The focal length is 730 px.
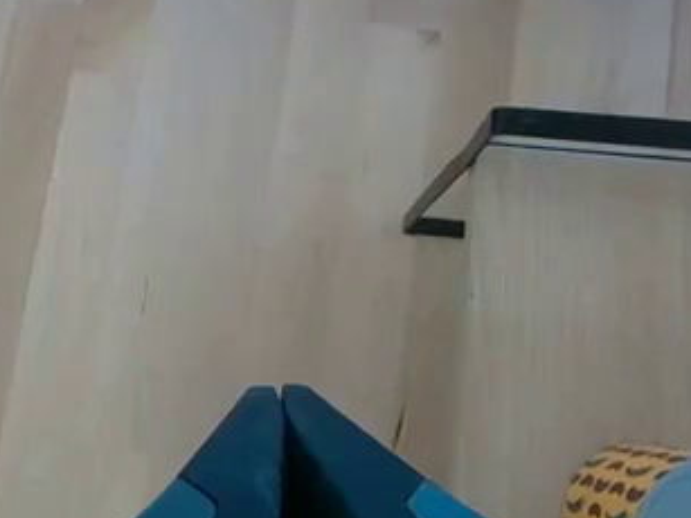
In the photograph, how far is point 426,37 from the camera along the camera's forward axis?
19.38 inches

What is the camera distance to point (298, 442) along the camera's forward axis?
86 millimetres

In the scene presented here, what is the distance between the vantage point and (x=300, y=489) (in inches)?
3.38

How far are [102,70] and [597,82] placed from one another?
316 mm

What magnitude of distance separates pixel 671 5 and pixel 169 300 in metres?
0.37

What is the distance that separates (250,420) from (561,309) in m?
0.24

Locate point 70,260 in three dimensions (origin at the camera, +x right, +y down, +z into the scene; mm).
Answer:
(-174, 0, 440)

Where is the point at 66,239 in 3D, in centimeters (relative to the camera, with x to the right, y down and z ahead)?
(-17.7, -1.3, 44.2)

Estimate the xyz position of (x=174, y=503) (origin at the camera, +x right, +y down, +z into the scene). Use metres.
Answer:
(-0.016, 0.023, 0.066)

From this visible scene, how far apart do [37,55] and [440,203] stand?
0.917ft

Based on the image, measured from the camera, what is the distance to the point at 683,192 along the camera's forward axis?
1.075 ft

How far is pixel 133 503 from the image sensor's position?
41.8cm

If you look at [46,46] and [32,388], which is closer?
[32,388]

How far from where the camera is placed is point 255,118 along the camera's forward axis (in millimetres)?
470

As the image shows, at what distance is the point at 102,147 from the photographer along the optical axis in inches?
17.92

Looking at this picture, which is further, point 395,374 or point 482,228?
point 395,374

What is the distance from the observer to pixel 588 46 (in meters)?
0.50

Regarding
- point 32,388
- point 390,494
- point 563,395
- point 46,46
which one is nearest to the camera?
point 390,494

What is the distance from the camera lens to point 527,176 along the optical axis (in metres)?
0.32

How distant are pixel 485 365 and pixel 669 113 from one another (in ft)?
0.90

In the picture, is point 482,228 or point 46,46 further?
point 46,46

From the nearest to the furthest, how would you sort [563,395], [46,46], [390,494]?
[390,494]
[563,395]
[46,46]

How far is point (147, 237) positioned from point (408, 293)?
0.17 m
